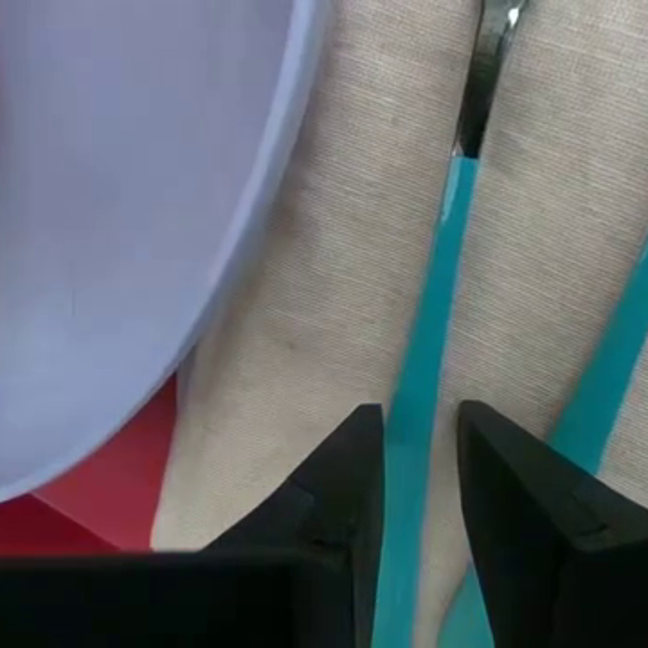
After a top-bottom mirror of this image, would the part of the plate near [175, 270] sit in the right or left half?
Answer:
Left
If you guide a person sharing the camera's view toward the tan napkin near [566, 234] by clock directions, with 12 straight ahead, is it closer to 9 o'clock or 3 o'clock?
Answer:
3 o'clock
